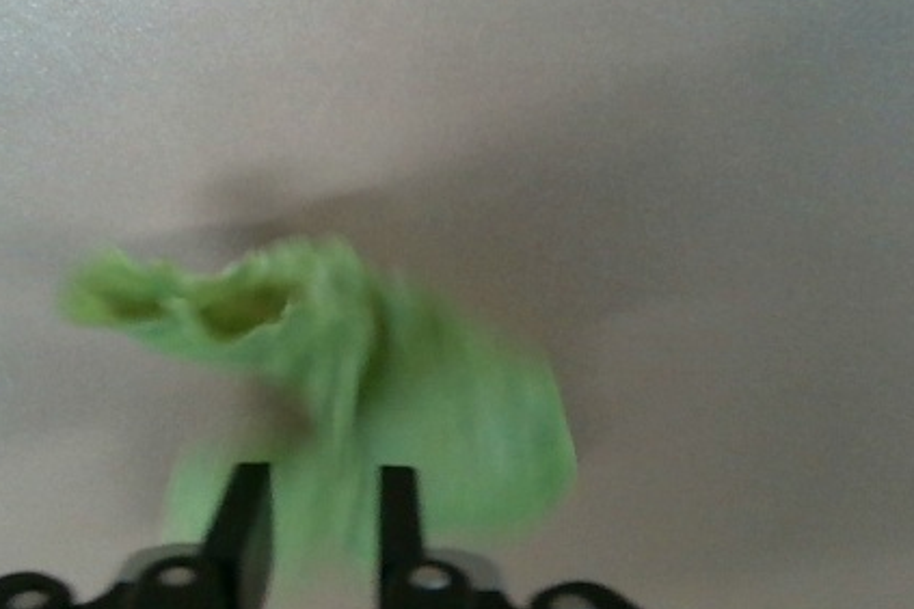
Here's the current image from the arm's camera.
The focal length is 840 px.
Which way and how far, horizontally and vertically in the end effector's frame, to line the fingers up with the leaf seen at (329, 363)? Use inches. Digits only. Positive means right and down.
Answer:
-0.1, -0.8
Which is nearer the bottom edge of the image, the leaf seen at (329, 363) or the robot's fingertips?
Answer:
the robot's fingertips
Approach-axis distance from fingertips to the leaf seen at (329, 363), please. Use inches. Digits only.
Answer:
2.2
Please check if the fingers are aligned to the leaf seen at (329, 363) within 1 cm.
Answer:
no
